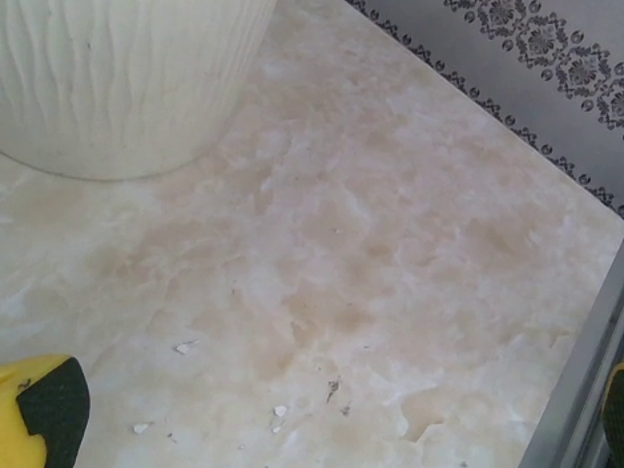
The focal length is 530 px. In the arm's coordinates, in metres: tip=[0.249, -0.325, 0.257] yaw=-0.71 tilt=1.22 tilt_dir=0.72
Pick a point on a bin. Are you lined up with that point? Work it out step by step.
Bin: pixel (97, 17)
Where the gripper would land, going straight down: below the picture
Error right in the picture ≈ -0.103 m
Error up in the picture ≈ 0.208 m
Picture right, in the arm's axes = (cos(yaw), sin(yaw)) = (cos(-0.71), sin(-0.71)) = (0.758, -0.652)
Picture up, in the arm's axes = (-sin(yaw), cos(yaw)) = (0.652, 0.758)
Move = error right × picture right + error up × picture up = -0.103 × (0.758, -0.652) + 0.208 × (0.652, 0.758) = (0.058, 0.225) m
Goal = tip + move = (0.249, -0.325) + (0.058, 0.225) = (0.307, -0.100) m
Distance to move = √(0.058² + 0.225²) = 0.232 m
Lined up (within 0.02 m)? 0.232 ≥ 0.02, so no
